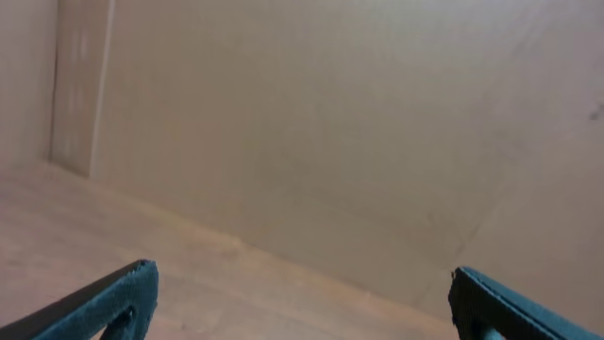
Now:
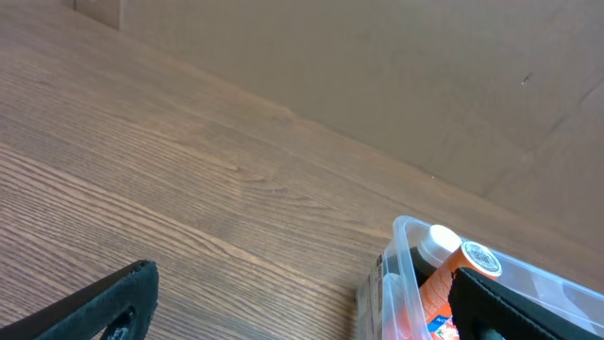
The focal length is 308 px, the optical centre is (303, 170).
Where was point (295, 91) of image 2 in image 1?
[243, 225]
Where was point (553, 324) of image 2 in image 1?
on the gripper
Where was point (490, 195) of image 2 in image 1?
[419, 306]
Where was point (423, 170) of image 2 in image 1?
[359, 286]
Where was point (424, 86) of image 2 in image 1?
[349, 221]
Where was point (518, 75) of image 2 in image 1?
[422, 213]
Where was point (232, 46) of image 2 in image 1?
[187, 191]
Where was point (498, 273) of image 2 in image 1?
out of view
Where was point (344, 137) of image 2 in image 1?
[288, 262]
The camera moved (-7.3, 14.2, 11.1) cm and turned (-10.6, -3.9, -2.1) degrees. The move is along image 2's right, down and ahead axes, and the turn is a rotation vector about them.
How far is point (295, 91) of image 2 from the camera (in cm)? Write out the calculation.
In image 1: (243, 225)
Lens distortion: small
Without the rotation = (243, 225) rotated by (10.6, 3.9, 2.1) degrees = (264, 165)
Parallax in y = 165 − 91 = 74 px
Pixels from centre = 165 − 170 = -5 px
Depth = (focal length × move down − pixels from centre × move ahead) / parallax = (308 × 14.2 − (-5) × 11.1) / 74 = (4373.6 − (-55.5)) / 74 = 4429.1 / 74 = 59.9 cm
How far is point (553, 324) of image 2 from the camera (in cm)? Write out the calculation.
In image 1: it moves with the camera, so can't triangulate
Depth by eye ≈ 6.1 cm
